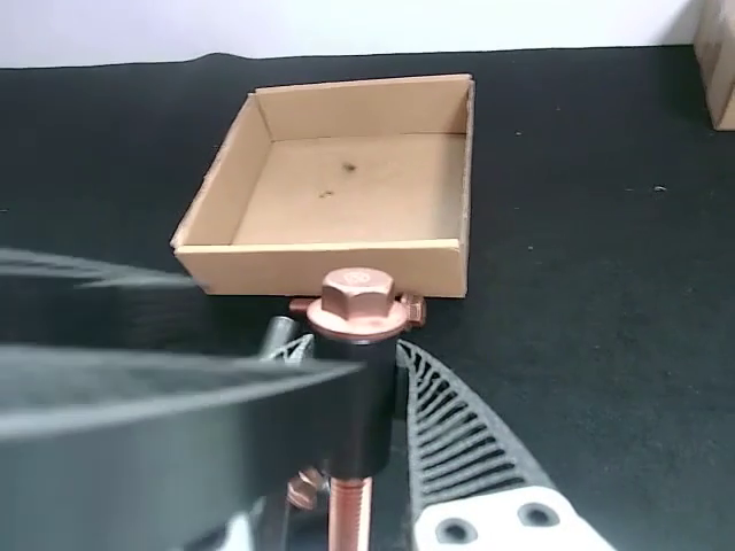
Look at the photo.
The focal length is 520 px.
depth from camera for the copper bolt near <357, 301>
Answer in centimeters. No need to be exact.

Close to 11 cm.

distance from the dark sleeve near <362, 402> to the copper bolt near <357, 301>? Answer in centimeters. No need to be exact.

About 2 cm, straight-line.

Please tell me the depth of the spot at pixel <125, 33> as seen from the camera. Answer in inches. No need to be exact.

Around 20 in.

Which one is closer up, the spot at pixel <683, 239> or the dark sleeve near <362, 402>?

The dark sleeve near <362, 402>, by the look of it.

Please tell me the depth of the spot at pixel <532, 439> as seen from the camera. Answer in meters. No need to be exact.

Looks like 0.24 m.

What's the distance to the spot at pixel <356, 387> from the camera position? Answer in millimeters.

112 mm, roughly.

